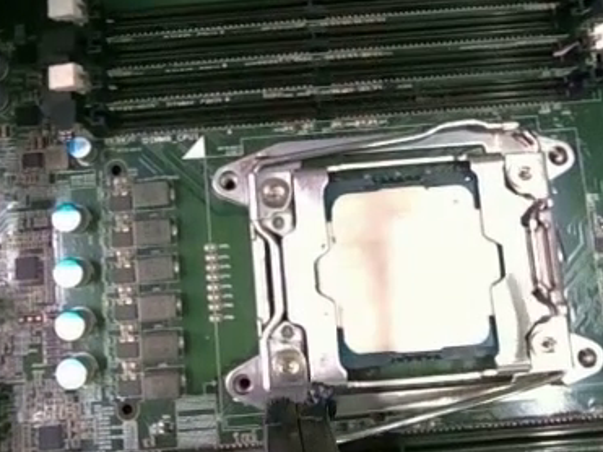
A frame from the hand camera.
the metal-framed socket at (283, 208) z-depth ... 18.0 centimeters
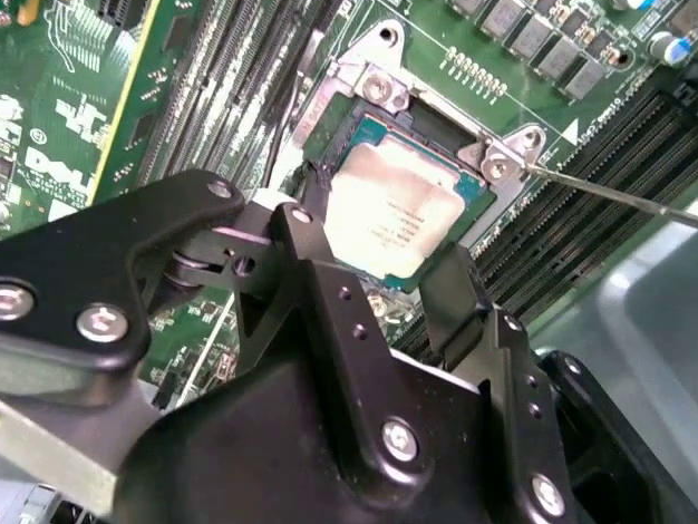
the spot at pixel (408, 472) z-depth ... 6.1 centimeters
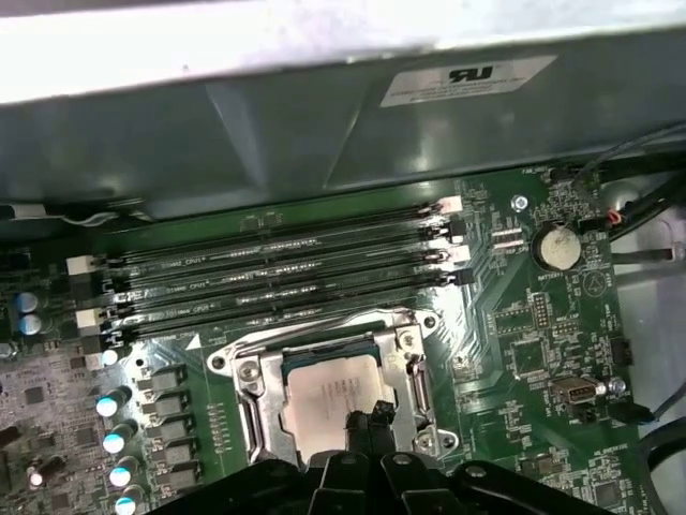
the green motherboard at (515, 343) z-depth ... 20.0 centimeters
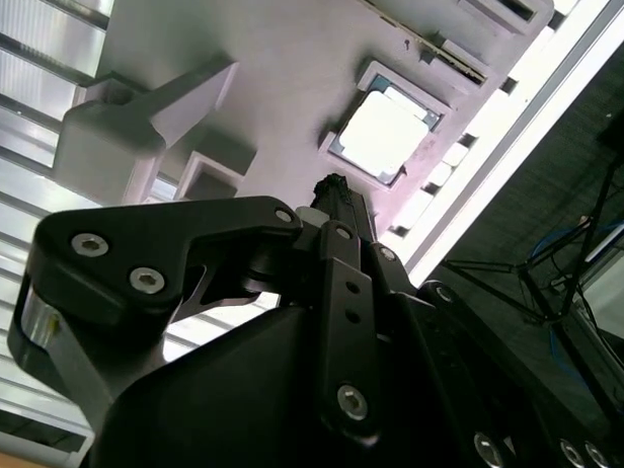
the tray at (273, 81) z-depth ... 24.4 centimeters
